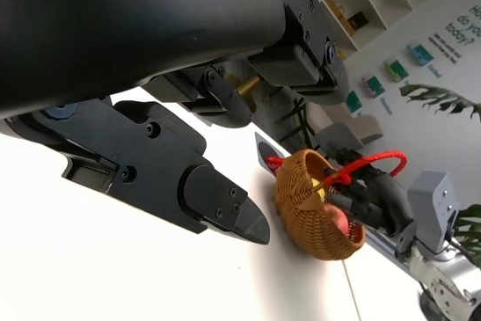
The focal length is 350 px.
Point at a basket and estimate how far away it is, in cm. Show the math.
Pixel: (314, 207)
Edges: (287, 157), (341, 259)
Size in pixels = sqrt((341 - 287)^2 + (259 - 157)^2) = 115 px
Physical size ≈ 17.8 cm
Depth = focal length * physical size / size in pixels = 350 * 17.8 / 115 = 54.2 cm
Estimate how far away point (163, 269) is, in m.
0.32
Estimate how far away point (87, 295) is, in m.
0.25
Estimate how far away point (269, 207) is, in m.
0.56
